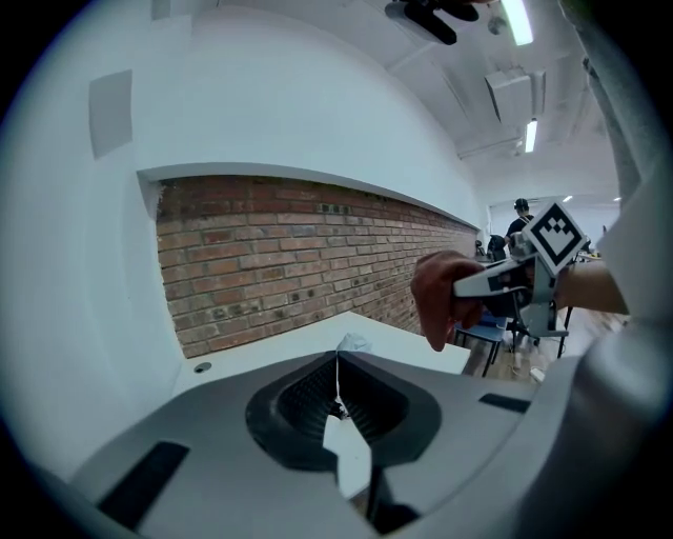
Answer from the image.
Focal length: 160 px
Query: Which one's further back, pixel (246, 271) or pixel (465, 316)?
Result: pixel (246, 271)
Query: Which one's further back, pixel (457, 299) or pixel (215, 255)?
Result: pixel (215, 255)
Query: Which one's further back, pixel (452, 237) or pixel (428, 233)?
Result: pixel (452, 237)
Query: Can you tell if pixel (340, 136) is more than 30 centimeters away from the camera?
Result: yes
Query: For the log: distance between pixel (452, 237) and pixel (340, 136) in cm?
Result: 217.1
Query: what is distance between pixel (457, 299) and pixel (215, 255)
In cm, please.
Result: 73.4
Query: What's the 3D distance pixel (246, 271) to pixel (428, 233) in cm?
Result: 164.6
